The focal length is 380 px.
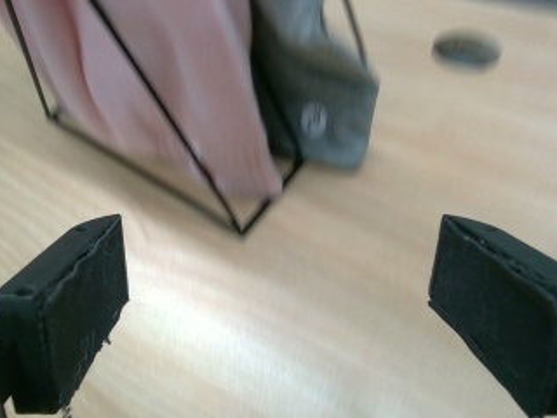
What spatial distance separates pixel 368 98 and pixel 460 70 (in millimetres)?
136

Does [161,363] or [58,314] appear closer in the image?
[58,314]

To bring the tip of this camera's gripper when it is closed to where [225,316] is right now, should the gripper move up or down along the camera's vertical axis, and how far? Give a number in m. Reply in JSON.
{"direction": "down", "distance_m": 0.045}

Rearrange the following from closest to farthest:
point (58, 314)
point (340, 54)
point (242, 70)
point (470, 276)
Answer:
point (58, 314)
point (470, 276)
point (242, 70)
point (340, 54)

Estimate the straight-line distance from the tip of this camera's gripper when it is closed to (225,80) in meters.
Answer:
0.089

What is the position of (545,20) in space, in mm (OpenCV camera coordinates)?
(221, -157, 334)

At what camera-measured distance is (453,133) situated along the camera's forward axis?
26.0cm

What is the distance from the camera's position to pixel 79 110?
21.6 cm

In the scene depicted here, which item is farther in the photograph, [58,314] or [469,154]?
[469,154]

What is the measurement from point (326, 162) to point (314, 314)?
0.101 metres

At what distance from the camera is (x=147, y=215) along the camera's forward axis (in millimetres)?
225

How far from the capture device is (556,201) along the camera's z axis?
22.7cm

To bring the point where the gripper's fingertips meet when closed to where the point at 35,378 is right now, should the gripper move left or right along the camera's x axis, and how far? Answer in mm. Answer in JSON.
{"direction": "left", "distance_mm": 41}

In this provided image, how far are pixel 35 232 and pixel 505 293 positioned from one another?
0.240 meters

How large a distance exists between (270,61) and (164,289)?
133 millimetres

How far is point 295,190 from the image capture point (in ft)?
0.768

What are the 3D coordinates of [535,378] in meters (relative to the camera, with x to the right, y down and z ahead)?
(0.044, 0.029, 0.069)

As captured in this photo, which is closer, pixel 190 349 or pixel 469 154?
pixel 190 349

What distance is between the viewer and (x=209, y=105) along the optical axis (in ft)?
0.582

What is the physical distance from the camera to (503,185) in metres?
0.234

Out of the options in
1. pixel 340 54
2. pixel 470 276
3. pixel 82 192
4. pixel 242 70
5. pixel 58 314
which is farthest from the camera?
pixel 82 192

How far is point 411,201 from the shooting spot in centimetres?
22.8

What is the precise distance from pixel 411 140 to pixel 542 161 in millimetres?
77

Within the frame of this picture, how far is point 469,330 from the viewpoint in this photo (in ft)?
0.284

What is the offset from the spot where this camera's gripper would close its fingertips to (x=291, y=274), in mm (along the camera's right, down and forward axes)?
(7, 26, 89)

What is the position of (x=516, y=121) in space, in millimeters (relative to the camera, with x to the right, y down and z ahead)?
(158, -59, 265)

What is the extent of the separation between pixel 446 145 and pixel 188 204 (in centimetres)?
16.9
